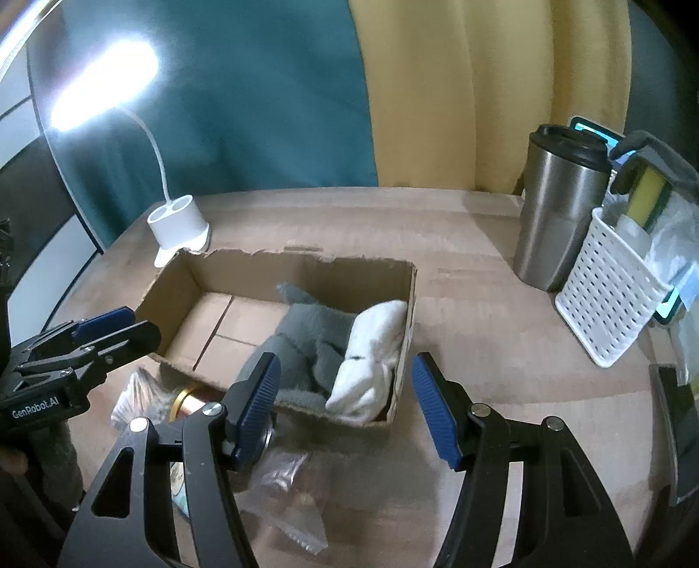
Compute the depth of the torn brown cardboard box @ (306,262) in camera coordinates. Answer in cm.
approx. 21.6 centimetres
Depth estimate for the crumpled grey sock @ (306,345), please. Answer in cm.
approx. 19.4 centimetres
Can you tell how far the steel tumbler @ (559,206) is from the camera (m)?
approx. 0.177 metres
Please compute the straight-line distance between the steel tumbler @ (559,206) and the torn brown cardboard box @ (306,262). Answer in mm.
approx. 232 millimetres
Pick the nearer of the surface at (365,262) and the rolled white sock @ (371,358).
the rolled white sock @ (371,358)
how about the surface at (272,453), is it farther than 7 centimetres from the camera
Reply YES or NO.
YES
